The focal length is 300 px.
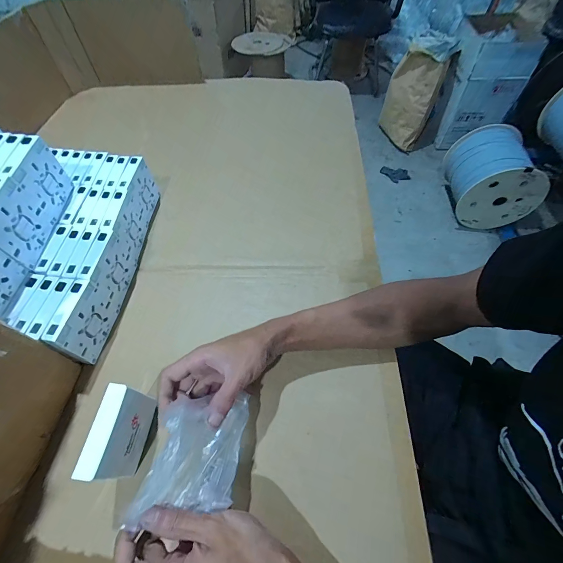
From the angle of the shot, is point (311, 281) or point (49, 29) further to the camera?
point (49, 29)

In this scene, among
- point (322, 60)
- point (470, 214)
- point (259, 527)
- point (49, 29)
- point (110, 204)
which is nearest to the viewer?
point (259, 527)

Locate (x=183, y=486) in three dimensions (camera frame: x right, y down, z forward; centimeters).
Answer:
(-9.3, 19.6, 28.7)

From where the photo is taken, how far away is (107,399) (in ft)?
1.026

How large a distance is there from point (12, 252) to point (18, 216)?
4.9cm

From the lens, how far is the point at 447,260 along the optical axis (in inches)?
55.24

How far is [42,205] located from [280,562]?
51.4 centimetres

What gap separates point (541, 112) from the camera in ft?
4.406

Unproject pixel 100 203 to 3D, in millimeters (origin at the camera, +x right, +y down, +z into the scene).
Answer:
(-282, -122, 469)

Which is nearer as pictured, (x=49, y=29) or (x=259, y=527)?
(x=259, y=527)

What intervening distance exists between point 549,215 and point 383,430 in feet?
5.372

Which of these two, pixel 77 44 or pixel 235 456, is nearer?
pixel 235 456

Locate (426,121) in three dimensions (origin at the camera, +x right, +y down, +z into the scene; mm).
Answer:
(808, -892, 1676)

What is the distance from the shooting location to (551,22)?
60.98 inches

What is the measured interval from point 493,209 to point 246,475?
1.541 meters

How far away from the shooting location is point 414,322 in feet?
1.230

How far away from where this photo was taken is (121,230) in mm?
470

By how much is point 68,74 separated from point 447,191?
5.150 ft

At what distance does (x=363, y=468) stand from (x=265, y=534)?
0.438ft

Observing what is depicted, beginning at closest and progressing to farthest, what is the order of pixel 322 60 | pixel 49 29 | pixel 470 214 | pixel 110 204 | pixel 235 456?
1. pixel 235 456
2. pixel 110 204
3. pixel 49 29
4. pixel 470 214
5. pixel 322 60

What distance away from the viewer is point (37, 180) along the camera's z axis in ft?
1.375

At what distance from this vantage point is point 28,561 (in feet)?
1.030

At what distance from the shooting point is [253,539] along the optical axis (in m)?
0.261
